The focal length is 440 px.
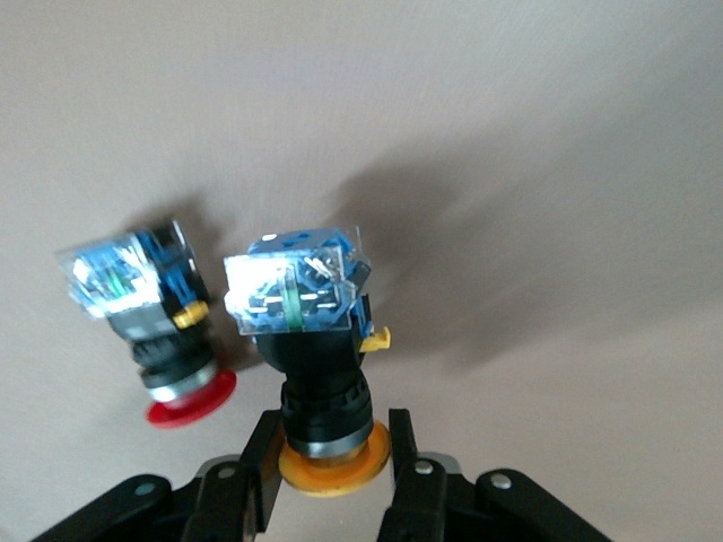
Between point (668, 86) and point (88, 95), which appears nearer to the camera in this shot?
point (668, 86)

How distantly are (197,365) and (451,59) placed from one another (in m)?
0.146

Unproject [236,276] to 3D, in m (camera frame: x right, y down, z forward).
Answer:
(-0.034, 0.001, 0.116)

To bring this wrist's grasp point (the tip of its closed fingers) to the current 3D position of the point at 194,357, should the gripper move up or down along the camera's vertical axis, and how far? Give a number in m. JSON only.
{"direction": "up", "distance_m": 0.026}

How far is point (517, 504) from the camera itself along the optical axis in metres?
0.098

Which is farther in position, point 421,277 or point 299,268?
point 421,277

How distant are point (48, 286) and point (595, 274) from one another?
0.235 metres

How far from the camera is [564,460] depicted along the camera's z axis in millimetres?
200

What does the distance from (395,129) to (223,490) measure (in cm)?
12.3

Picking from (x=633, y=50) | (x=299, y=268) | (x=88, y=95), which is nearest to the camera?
(x=299, y=268)

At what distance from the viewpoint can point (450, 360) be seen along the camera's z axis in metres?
0.187

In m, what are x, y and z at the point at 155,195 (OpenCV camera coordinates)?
(-0.084, -0.031, 0.175)

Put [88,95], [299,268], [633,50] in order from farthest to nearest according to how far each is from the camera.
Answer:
[88,95], [633,50], [299,268]

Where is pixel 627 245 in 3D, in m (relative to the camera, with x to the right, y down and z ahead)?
(0.096, -0.010, 0.159)

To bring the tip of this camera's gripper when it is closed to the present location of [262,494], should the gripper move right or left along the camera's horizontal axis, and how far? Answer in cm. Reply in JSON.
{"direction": "left", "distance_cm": 1.8}

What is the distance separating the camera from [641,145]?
145 millimetres

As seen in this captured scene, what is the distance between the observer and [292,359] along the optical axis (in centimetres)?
11.9

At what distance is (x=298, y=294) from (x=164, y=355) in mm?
84

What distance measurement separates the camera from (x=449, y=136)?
0.497 feet

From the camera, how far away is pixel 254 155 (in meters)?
0.163

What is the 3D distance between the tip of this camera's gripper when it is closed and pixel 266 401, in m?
0.058

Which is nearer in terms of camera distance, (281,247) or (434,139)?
(281,247)

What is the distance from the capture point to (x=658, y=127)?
0.468 feet

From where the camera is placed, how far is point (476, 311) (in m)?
0.176

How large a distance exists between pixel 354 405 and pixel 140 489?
0.187ft

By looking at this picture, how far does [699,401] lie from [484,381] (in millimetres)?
88

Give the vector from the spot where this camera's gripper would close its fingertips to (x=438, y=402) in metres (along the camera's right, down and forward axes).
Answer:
(0.044, -0.001, 0.033)
